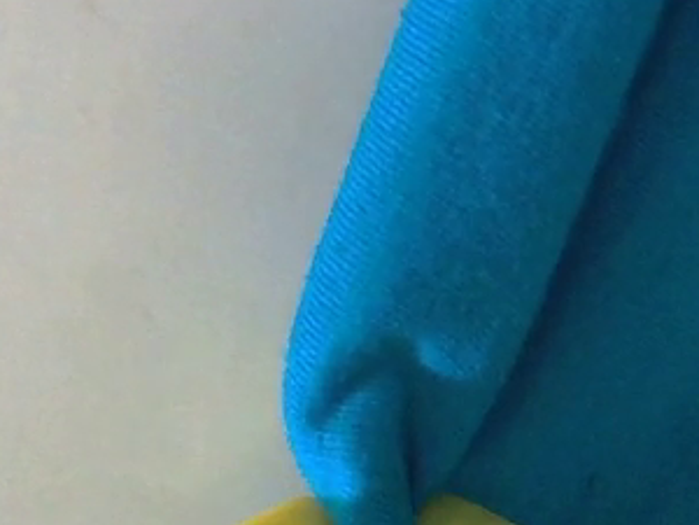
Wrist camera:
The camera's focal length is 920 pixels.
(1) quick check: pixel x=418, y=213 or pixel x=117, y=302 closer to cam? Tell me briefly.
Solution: Closer: pixel x=418, y=213
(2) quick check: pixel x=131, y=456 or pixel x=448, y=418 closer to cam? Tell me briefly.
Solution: Closer: pixel x=448, y=418
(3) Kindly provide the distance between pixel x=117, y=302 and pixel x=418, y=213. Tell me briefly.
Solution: Looks like 1.7in.
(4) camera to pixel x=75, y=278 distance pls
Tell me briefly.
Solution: 4.4in, roughly.
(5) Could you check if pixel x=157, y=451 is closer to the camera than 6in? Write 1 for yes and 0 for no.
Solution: 1
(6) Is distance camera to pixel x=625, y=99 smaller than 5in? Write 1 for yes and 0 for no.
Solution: 1
